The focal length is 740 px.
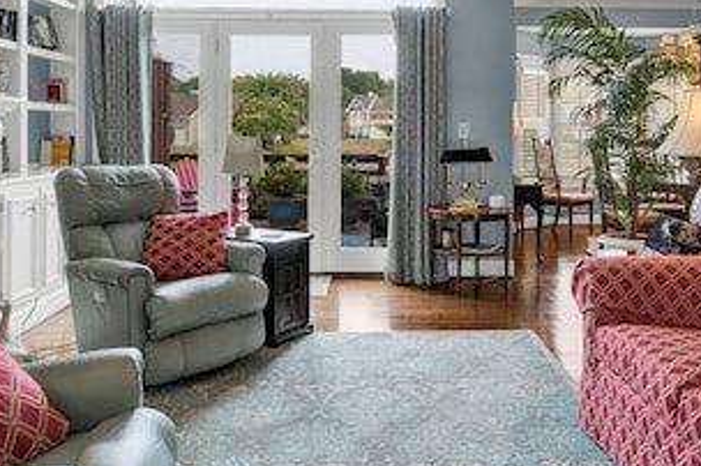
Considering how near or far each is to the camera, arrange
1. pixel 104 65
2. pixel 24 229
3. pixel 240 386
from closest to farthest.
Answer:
pixel 240 386 → pixel 24 229 → pixel 104 65

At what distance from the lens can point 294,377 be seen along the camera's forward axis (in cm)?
367

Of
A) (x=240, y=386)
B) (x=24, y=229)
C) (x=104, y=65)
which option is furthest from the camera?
(x=104, y=65)

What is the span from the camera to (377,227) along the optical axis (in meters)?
6.02

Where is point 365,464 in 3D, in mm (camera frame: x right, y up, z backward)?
(58, -807, -2748)

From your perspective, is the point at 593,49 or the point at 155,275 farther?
the point at 593,49

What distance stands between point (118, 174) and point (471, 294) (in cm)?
266

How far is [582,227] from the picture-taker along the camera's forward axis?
8.65m

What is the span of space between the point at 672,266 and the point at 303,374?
1803mm

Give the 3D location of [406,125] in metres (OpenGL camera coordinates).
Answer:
(0.44, 0.84, -5.63)

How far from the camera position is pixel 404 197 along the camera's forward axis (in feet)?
18.7

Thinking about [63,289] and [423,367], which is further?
[63,289]

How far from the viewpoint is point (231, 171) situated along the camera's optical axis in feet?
14.3

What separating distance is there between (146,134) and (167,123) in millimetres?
299

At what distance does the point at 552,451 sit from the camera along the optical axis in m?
2.82

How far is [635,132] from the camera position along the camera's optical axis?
185 inches

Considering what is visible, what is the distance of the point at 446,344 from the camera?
4141 mm

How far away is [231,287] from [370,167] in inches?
96.4

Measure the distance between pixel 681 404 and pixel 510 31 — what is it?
13.3 feet

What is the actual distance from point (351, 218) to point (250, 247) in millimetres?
2145

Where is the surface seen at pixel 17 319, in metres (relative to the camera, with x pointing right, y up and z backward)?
(-1.94, -0.48, -4.50)

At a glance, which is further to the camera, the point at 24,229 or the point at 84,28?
the point at 84,28

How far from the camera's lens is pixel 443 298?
17.3ft
